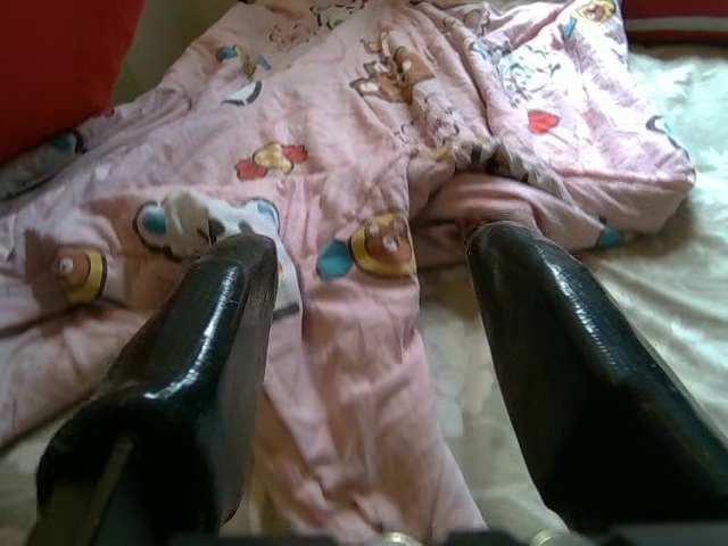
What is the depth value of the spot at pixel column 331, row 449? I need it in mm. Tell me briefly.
Roughly 297 mm.
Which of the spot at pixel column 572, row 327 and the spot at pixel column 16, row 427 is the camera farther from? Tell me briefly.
Farther: the spot at pixel column 16, row 427
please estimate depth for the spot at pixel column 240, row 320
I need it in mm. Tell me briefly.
Maybe 66 mm.
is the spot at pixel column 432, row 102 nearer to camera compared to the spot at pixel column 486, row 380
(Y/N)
N.
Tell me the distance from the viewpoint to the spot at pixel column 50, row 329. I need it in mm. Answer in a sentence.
The camera is 383 mm from the spot at pixel column 50, row 329.
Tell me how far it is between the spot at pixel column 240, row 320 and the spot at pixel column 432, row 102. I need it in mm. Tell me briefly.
Best guess: 634 mm.
